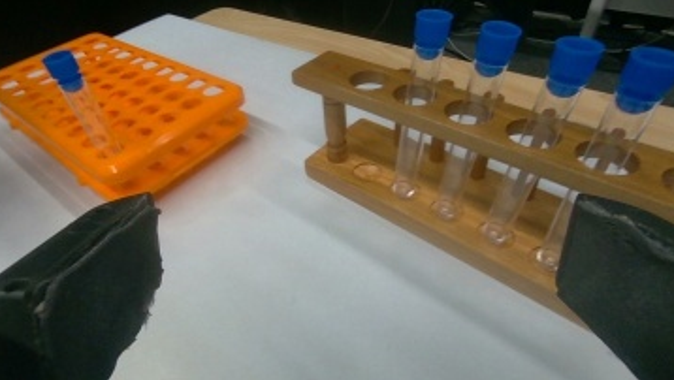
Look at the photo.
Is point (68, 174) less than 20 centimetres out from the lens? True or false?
false
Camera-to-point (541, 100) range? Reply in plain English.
The distance between the lens and point (541, 100) is 17.6 centimetres.
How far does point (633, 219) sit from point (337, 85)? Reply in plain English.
Taking depth into account, point (337, 85) and point (633, 219) are 17.3 centimetres apart.
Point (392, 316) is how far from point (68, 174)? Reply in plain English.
Taking depth into account, point (68, 174) and point (392, 316) are 28.5 centimetres apart.
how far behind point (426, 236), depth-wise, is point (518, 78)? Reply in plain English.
The additional distance from the camera to point (518, 78), beyond point (426, 236), is 17.5 centimetres.
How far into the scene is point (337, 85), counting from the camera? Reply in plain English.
Point (337, 85) is at a depth of 22.7 centimetres.
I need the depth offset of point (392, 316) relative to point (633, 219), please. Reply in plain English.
How much farther point (392, 316) is than point (633, 219) from the camera: 14.2 centimetres.
